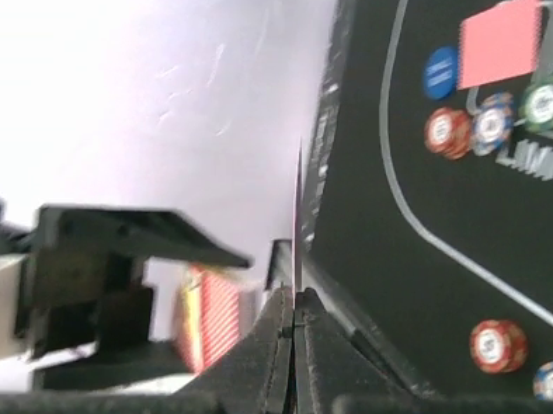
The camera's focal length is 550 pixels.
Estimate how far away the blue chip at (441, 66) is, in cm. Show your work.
Actual size ≈ 4.9 cm
Edges: (441, 48), (441, 98)
Size in pixels = 98 − 48 = 50 px
Distance = focal length × actual size ÷ size in pixels = 550 × 4.9 ÷ 50 = 53.9 cm
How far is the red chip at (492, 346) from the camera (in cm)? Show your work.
Actual size ≈ 4.3 cm
Edges: (470, 346), (527, 346)
Size in pixels = 527 − 470 = 57 px
Distance = focal length × actual size ÷ size in pixels = 550 × 4.3 ÷ 57 = 41.5 cm
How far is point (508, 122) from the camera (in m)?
0.429
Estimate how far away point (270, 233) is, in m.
0.909
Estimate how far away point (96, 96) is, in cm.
73.4
